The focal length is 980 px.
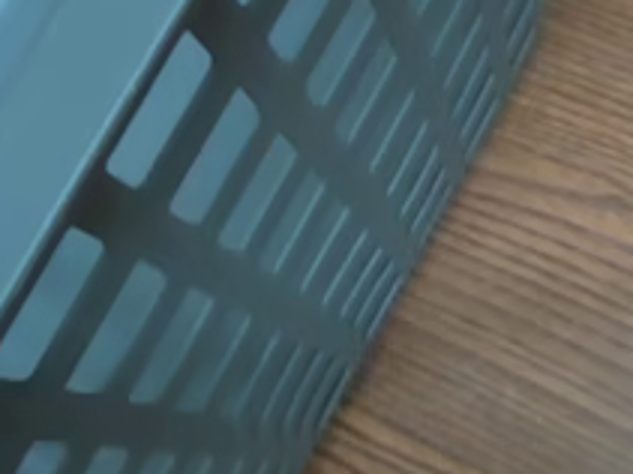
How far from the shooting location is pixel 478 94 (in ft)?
1.11

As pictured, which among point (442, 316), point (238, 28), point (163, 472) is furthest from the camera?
point (442, 316)

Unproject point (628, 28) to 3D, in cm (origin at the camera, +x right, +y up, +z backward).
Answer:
(12.8, 8.7, -39.2)

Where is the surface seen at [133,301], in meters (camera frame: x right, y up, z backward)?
(-0.033, -0.012, -0.194)

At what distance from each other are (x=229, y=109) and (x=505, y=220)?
20.7cm

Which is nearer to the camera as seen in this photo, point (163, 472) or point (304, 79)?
point (304, 79)

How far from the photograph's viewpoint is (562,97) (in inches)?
15.50

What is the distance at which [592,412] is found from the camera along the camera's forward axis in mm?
356

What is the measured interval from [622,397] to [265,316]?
0.16m

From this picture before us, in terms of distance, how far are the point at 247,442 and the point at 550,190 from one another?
166 millimetres

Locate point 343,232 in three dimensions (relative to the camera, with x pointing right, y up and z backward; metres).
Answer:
(0.008, 0.001, -0.279)

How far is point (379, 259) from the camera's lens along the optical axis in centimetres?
32.5

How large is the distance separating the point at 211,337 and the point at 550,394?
17.7 centimetres

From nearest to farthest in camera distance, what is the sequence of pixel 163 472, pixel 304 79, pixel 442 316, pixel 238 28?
pixel 238 28 < pixel 304 79 < pixel 163 472 < pixel 442 316

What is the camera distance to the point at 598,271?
36.9 centimetres

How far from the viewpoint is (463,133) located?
346 mm

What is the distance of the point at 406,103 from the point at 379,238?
54mm

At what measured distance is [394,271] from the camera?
0.35m

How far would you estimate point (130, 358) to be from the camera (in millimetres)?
201

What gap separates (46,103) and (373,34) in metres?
0.10

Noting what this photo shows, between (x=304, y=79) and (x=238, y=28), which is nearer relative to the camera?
(x=238, y=28)

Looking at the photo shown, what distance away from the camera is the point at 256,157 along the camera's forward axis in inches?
8.10
